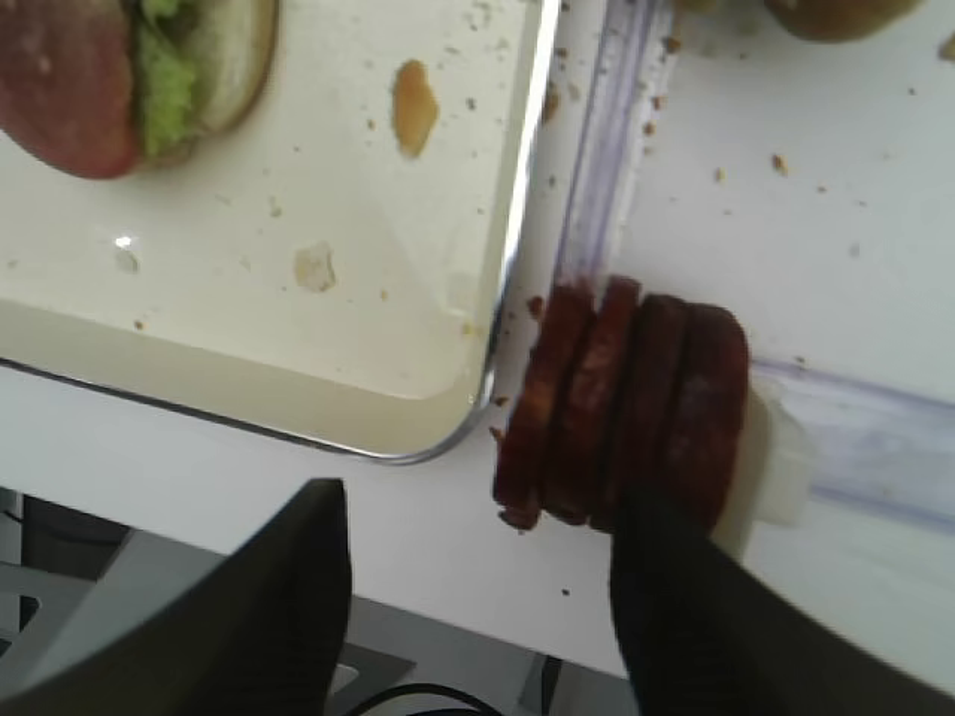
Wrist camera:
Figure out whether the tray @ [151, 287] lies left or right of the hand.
left
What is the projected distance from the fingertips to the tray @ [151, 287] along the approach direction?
approximately 0.113 m
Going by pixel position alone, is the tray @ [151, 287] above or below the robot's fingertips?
above
